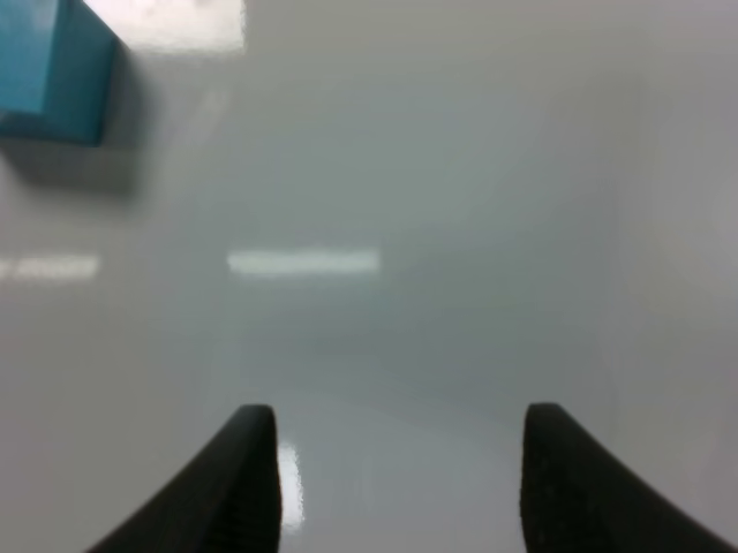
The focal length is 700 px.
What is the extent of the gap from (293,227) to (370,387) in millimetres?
67

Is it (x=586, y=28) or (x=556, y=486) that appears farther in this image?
(x=586, y=28)

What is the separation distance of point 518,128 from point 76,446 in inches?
7.86

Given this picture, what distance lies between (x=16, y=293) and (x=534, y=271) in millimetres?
189

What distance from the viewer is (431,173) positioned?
266 mm

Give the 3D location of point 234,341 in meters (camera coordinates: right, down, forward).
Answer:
(-0.050, 0.023, 0.258)

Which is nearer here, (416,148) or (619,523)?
(619,523)

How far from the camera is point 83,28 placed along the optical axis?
227 millimetres

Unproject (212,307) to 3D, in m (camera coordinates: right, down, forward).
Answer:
(-0.058, 0.011, 0.256)

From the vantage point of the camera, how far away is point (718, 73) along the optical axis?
0.281m

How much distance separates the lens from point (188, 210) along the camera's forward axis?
0.832 ft

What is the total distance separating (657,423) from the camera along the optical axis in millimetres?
284

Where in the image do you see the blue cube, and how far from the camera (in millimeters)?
(52, 69), 214 millimeters

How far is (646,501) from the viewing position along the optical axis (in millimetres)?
86

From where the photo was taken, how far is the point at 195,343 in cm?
25.6

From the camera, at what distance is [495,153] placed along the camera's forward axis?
0.269 metres

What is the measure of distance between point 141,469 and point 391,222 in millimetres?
128
